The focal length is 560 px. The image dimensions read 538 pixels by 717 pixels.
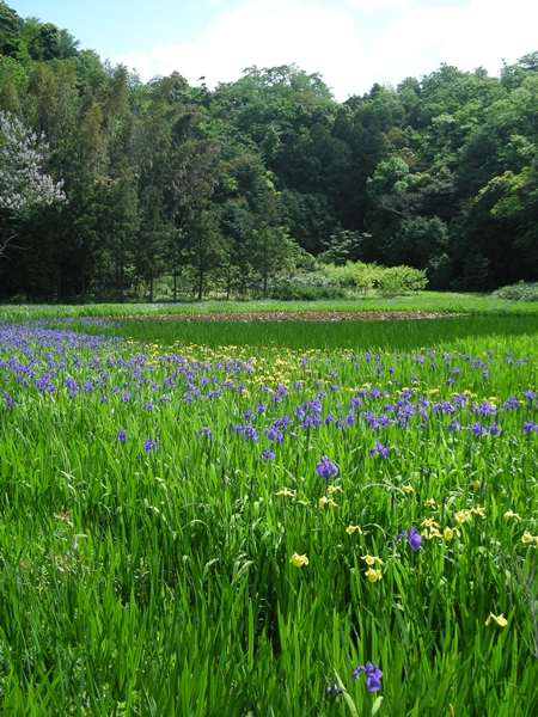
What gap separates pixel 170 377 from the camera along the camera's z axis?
496 cm

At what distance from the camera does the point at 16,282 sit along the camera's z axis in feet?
116

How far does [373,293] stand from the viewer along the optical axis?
4147cm

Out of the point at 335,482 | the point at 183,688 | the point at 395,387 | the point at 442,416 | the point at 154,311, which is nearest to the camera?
the point at 183,688

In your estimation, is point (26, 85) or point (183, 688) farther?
point (26, 85)

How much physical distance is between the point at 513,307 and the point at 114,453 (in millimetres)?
19483

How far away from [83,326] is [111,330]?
3.15 ft

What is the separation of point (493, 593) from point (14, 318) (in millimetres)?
15576

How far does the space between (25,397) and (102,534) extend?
2.37 meters

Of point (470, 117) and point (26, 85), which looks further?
point (470, 117)

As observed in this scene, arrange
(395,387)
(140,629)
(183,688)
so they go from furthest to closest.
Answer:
1. (395,387)
2. (140,629)
3. (183,688)

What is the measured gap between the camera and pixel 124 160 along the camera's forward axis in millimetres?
38469

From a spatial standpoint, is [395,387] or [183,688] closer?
[183,688]

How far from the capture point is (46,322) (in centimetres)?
1324

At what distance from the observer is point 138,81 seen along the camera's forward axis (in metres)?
69.4

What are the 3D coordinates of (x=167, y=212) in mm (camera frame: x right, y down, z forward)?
(-8491, -12309, 47219)

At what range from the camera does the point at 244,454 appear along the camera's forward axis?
8.83 feet

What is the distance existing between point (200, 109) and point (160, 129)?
22.9 m

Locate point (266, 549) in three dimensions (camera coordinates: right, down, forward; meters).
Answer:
(-0.01, 0.66, 1.95)

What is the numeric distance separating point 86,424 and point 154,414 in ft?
1.38

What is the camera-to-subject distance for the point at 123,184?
35.4 m

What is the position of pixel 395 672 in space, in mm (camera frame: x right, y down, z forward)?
(260, 648, 1160)

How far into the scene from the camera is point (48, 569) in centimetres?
164
